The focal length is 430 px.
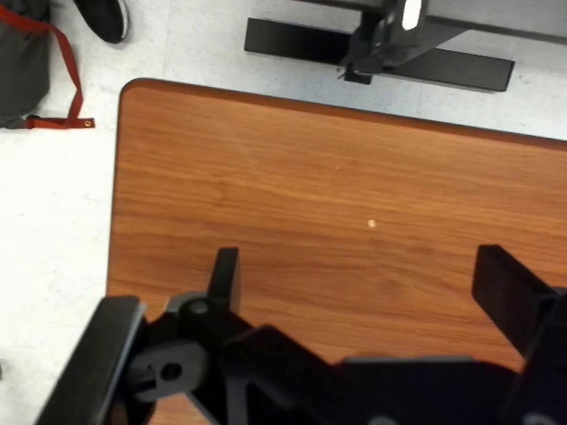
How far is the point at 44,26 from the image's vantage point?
0.914 meters

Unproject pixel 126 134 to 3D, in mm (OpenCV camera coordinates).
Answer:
(-114, -56, 314)

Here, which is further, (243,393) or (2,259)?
(2,259)

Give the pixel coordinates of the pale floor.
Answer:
[26, 195]

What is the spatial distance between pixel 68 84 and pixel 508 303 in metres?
1.153

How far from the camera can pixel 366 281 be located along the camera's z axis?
0.326m

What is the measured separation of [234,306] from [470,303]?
9.97 inches

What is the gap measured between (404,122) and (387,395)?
263mm

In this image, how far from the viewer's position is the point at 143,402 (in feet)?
0.357

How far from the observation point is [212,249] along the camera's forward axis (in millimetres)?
325

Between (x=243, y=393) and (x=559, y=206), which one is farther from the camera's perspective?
(x=559, y=206)

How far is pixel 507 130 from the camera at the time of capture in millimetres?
1061

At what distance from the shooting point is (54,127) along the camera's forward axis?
1.071m

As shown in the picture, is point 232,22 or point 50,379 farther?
point 50,379

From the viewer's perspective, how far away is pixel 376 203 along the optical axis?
31.9cm

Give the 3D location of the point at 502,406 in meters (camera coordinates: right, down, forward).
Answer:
(0.038, 0.034, 0.075)

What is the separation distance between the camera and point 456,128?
1.034ft

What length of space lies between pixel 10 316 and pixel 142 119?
1.131m
